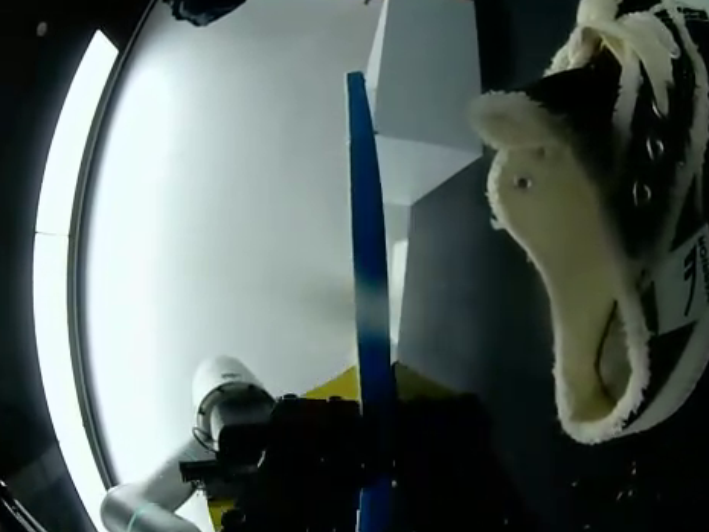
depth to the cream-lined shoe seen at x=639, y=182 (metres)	0.06
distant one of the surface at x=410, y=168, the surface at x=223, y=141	surface at x=223, y=141
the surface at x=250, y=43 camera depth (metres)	1.45
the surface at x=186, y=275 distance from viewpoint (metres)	1.43
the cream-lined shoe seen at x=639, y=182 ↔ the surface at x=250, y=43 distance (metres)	1.98
